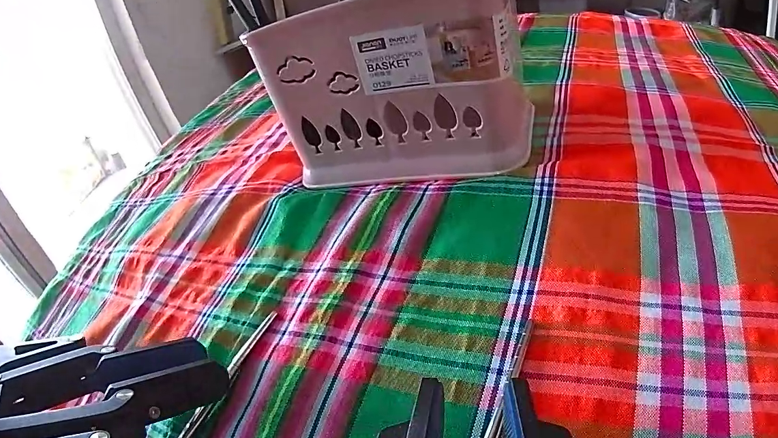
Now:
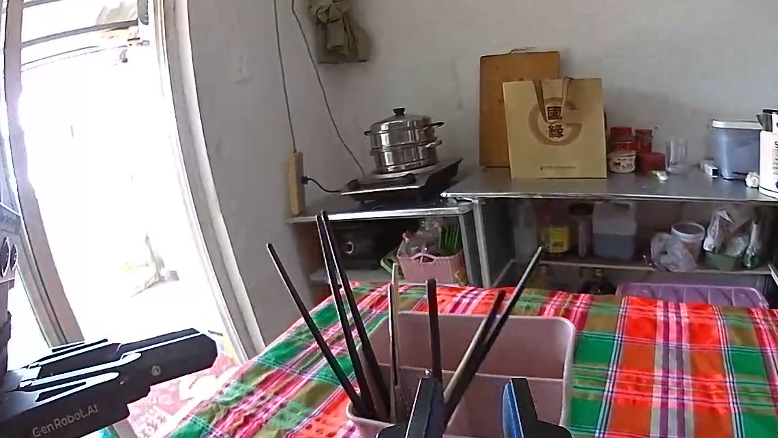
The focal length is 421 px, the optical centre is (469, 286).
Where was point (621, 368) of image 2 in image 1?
[578, 47]
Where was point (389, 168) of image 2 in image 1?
out of view
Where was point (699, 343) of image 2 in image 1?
[664, 36]
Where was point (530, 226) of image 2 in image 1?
hidden
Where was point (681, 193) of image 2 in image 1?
out of view
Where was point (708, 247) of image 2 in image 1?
hidden
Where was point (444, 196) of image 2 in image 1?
out of view
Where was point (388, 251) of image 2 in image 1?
hidden
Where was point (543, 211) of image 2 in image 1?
out of view
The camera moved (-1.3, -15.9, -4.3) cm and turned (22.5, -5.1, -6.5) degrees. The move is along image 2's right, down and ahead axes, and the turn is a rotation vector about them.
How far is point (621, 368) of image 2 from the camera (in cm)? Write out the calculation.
Match in image 1: (578, 47)
Lens distortion: too large to triangulate
Depth ≈ 44.4 cm
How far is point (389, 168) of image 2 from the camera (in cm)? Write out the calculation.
Match in image 1: out of view, so can't triangulate
Depth ≈ 142.2 cm
